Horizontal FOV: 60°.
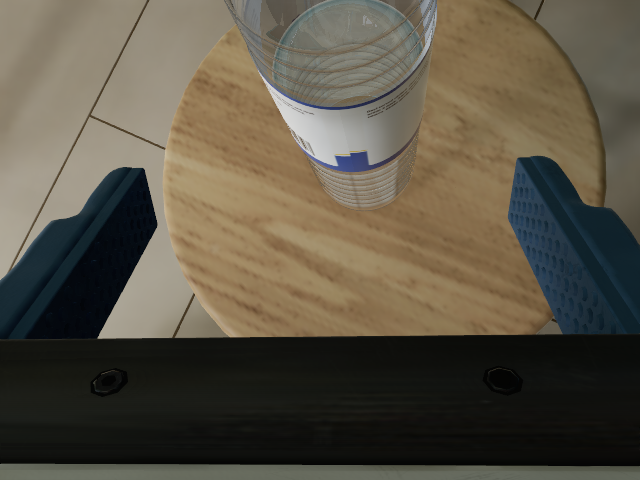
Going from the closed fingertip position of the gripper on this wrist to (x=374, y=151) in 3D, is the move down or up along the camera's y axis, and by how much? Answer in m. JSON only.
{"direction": "up", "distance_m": 0.023}

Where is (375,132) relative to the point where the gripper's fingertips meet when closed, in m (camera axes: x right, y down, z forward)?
(0.019, -0.027, 0.049)

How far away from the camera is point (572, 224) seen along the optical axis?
0.407ft

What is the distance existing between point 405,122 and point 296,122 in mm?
44

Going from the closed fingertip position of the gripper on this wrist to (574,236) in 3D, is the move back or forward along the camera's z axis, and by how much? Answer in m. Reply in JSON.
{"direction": "back", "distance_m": 0.043}

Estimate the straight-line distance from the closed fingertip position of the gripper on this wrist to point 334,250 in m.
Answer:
0.200

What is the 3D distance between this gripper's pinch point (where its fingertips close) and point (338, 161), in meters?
0.086

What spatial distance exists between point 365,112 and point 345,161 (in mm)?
55

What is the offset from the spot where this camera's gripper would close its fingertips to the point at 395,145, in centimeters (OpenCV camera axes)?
(3.0, -2.7, 7.8)

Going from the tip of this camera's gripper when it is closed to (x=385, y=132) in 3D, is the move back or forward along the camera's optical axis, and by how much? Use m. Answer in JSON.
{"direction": "forward", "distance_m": 0.054}

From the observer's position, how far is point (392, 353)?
0.246 feet

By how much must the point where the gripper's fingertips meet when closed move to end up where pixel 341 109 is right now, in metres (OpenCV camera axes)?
(0.005, -0.029, 0.022)

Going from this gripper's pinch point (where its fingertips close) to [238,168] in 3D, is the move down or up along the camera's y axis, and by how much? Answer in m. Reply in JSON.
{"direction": "up", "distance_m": 0.035}

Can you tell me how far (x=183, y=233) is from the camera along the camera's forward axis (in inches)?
14.75

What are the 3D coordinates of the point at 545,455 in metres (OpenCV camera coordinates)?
(0.025, 0.024, 0.061)

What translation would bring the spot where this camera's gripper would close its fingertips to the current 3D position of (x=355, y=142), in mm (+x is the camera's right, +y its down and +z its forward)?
(11, -24, 56)

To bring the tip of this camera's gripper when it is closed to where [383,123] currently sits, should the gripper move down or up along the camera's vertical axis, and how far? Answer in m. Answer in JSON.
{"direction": "up", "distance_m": 0.029}

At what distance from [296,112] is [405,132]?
5.7cm

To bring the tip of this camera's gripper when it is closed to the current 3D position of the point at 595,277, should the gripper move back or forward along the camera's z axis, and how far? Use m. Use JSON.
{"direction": "back", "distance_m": 0.056}

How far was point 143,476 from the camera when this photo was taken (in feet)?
0.199
